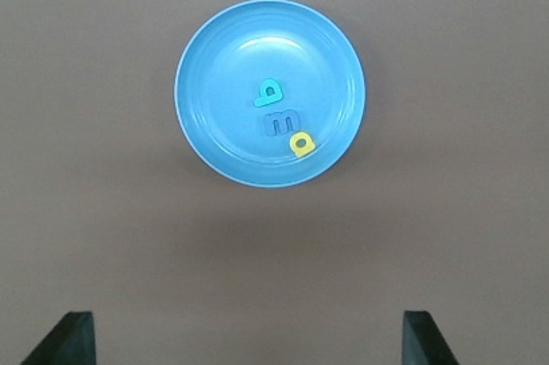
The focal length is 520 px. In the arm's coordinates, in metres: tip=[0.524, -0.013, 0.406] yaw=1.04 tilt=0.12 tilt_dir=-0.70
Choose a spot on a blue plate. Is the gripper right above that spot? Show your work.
Blue plate: at (269, 85)
Going straight down, the gripper lands at: (281, 107)
Offset right in the image ≈ -0.012 m
Offset up in the image ≈ 0.024 m
Image right, in the arm's axes = (cos(yaw), sin(yaw)) = (cos(1.04), sin(1.04)) = (0.506, 0.862)
Image up, in the arm's axes = (-sin(yaw), cos(yaw)) = (-0.862, 0.506)
Move = offset right · image right + offset up · image up = -0.012 · (0.506, 0.862) + 0.024 · (-0.862, 0.506) = (-0.027, 0.002) m
Goal = tip + move = (0.524, -0.013) + (-0.027, 0.002) = (0.497, -0.011) m
Distance to move = √((-0.027)² + 0.002²) = 0.027 m
Lined up (within 0.02 m)? 0.027 ≥ 0.02, so no
